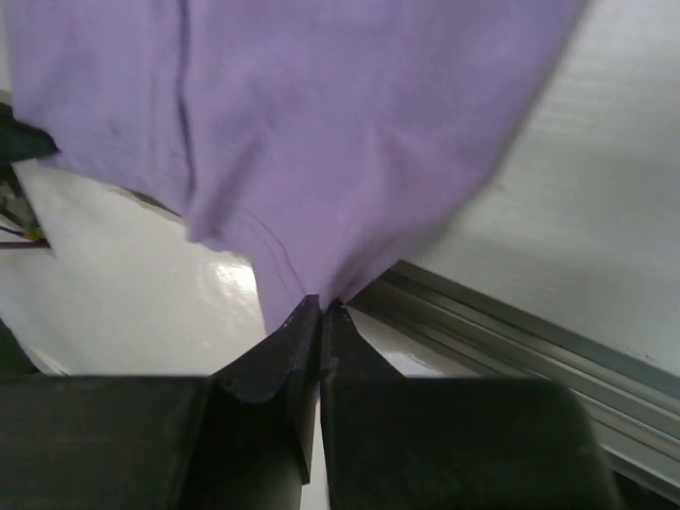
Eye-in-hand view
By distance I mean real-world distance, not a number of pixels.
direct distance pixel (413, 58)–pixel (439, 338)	4.1 in
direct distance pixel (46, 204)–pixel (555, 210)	15.2 in
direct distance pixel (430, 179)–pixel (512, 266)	1.5 in
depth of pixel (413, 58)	4.6 in
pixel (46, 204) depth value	13.7 in
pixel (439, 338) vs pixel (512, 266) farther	pixel (439, 338)
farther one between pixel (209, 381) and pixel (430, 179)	pixel (430, 179)
